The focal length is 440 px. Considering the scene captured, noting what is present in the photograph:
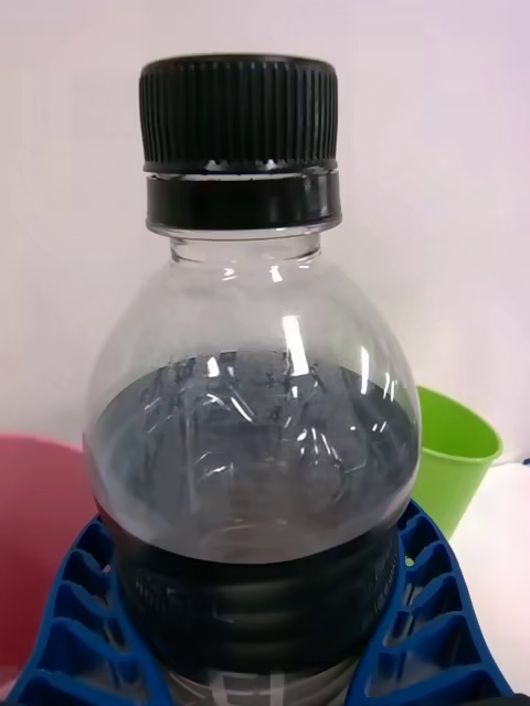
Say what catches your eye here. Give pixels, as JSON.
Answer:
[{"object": "bottle", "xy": [254, 441]}]

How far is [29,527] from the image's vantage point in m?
0.292

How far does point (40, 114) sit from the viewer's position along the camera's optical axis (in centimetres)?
29.7

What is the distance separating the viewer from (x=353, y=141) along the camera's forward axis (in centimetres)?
40.1

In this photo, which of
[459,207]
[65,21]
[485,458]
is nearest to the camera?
[65,21]

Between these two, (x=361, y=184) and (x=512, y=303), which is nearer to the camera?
(x=361, y=184)

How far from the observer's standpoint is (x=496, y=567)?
60.0 cm

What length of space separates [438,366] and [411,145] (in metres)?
0.303

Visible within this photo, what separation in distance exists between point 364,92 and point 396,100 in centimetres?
3.8

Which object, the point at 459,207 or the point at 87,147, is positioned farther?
the point at 459,207

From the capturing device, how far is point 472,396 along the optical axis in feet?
2.245

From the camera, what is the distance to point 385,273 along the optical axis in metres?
0.484

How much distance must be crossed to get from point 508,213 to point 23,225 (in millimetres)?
536

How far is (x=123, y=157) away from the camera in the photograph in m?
0.324

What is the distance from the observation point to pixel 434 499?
1.353 ft

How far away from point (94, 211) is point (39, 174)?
43 mm

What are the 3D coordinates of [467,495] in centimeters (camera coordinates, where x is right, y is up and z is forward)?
(20.2, -13.9, 42.6)

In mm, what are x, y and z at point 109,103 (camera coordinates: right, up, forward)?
(-111, 182, 310)
